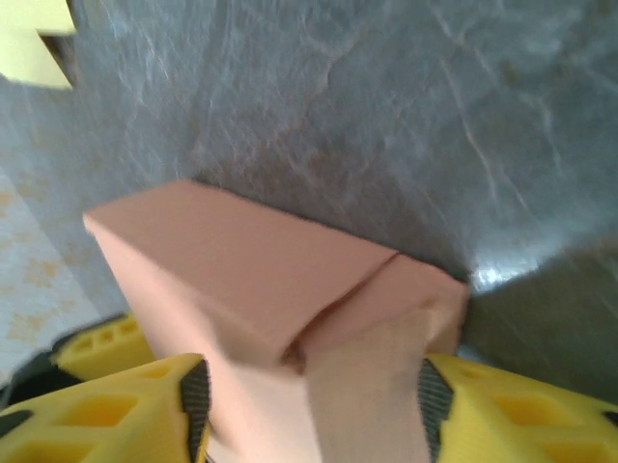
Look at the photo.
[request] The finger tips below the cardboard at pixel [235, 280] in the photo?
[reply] Yes.
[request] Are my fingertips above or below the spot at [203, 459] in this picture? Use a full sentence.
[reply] In the picture, the fingertips are above the spot at [203, 459].
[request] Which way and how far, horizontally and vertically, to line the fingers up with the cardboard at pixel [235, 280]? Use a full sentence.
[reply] The lateral and vertical move bringing the gripper in line with the cardboard at pixel [235, 280] is 19 mm left and 22 mm up.
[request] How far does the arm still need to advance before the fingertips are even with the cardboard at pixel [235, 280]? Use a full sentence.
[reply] Counting only the direction the gripper points, the cardboard at pixel [235, 280] is ahead of the jaw tips by 8 mm.
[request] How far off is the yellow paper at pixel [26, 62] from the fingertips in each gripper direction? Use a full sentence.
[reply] The hand-frame displacement from the fingertips to the yellow paper at pixel [26, 62] is 147 mm left, 65 mm up and 141 mm forward.
